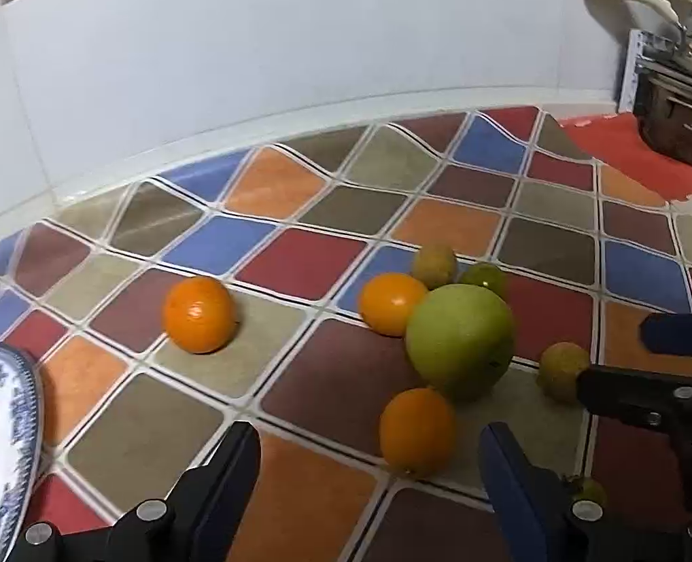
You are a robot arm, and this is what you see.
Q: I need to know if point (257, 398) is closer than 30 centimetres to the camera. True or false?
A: true
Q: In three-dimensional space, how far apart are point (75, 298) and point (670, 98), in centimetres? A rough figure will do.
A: ~67 centimetres
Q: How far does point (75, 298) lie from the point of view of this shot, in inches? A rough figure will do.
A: ~11 inches
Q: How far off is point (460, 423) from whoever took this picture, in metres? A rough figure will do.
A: ~0.17 metres
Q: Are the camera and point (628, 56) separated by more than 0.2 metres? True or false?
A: true
